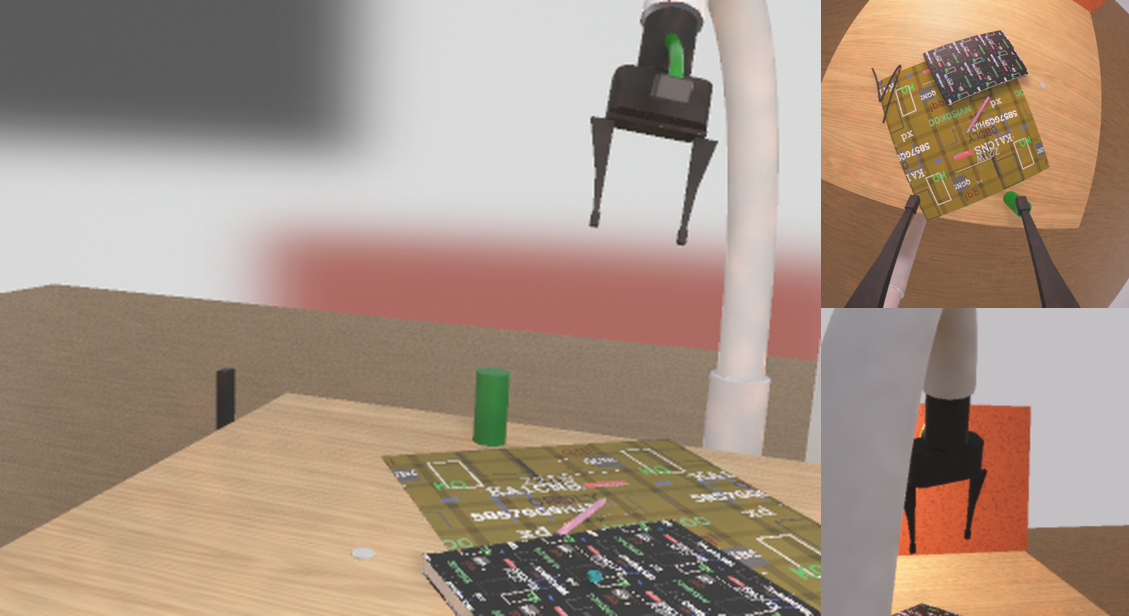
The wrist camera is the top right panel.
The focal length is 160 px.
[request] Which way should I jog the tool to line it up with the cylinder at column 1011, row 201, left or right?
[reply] Right.
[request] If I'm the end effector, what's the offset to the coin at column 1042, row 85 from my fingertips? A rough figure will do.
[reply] Right by 20 centimetres; up by 9 centimetres; forward by 37 centimetres.
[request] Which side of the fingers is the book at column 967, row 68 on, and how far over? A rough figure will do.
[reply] Left by 2 centimetres.
